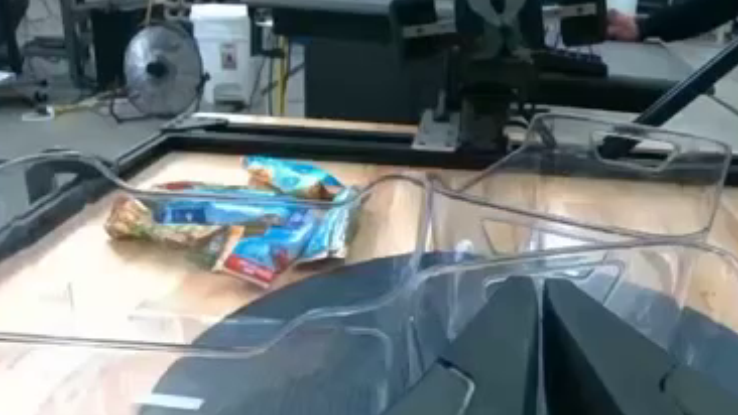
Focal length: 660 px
Estimate how far from the lens the surface at [113, 254] is. (Unit: inches) Roughly is fine. Return JSON.
Answer: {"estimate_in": 17}
Q: distance between the surface at [115, 99] and the surface at [69, 125]? (Unit: inches) Roughly is fine. Return JSON.
Answer: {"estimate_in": 13}
More than 6.7 inches between the camera and the surface at [107, 381]? Return JSON.
Answer: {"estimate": true}
How far apart are the surface at [113, 254] and the surface at [107, 381] in real space, point to point? (Unit: inches) Roughly is fine. Return JSON.
Answer: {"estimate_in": 5}
So how far is the surface at [85, 194] from the surface at [126, 375]? (Unit: inches) Roughly is fine. Return JSON.
Answer: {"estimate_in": 8}
Determine whether the surface at [69, 125] is located at a distance greater than 270 inches from the camera. Return JSON.
Answer: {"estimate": false}
